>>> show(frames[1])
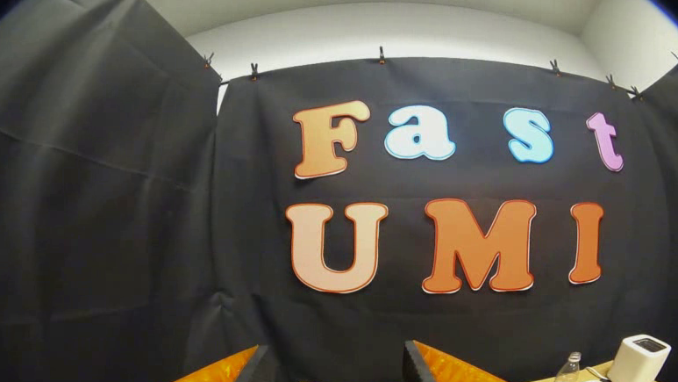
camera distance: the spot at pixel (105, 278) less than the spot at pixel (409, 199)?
Yes

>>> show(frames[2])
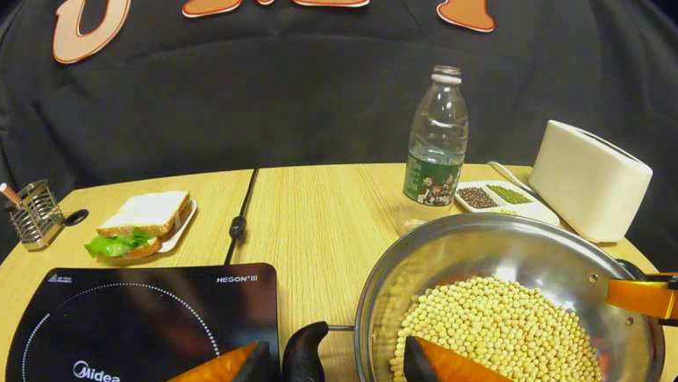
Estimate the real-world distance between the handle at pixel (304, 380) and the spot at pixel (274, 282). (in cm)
11.1 cm

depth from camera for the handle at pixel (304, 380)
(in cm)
10.4 cm

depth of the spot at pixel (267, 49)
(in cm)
46.8 cm

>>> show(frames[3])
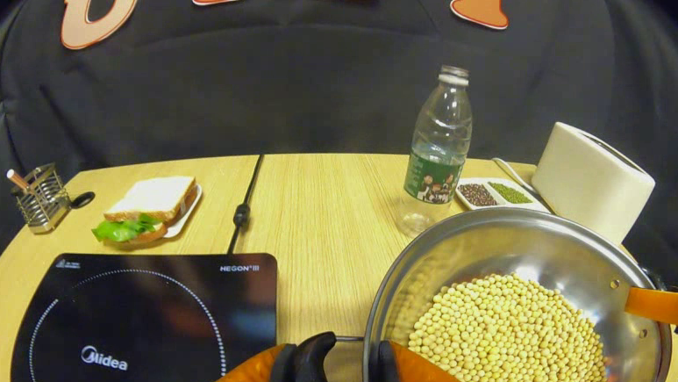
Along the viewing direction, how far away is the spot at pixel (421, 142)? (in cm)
27.0 cm

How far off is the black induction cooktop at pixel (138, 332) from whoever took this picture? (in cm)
14.3 cm

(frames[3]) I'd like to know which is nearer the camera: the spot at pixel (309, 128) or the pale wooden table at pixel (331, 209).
The pale wooden table at pixel (331, 209)

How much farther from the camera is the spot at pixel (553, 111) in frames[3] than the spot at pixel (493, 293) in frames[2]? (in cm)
34.4 cm

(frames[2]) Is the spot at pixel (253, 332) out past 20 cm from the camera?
No

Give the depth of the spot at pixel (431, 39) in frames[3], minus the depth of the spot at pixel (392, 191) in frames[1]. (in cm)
-44.3 cm

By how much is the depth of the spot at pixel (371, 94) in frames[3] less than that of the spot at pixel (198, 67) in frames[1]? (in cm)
56.9 cm

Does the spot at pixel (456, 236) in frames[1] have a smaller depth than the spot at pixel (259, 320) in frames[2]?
No

